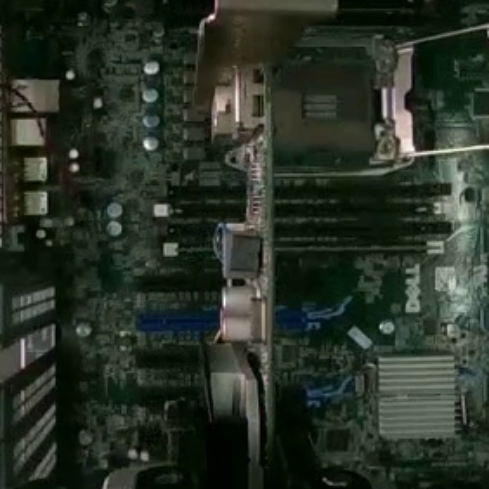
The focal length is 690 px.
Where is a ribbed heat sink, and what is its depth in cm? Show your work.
Position in the image: (418, 394)
Edge pixels: (417, 354), (417, 439)
Size in pixels = 439 - 354 = 85 px
Physical size ≈ 4.5 cm
Distance from the camera = focal length * physical size / size in pixels = 690 * 4.5 / 85 = 36.5 cm
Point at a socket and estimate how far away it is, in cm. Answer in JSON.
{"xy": [337, 99], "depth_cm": 37.1}
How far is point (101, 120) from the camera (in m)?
0.373
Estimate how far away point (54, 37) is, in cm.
37.4
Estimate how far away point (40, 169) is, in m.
0.355
